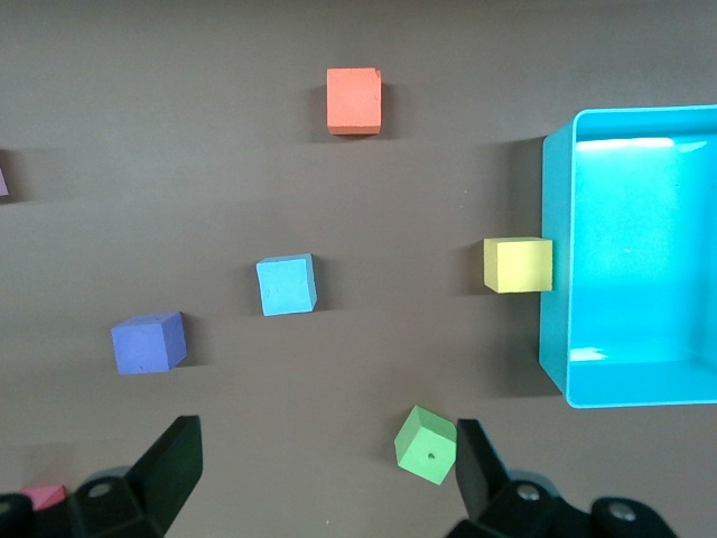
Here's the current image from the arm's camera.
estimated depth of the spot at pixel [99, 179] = 21.3 in
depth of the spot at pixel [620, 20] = 20.2 in
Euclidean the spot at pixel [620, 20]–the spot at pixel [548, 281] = 12.8 in
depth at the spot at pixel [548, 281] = 19.7 in
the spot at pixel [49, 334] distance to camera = 22.5 in
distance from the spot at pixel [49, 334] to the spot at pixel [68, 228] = 5.8 in
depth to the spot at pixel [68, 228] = 21.7 in
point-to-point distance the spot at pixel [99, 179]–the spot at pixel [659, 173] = 27.7 in
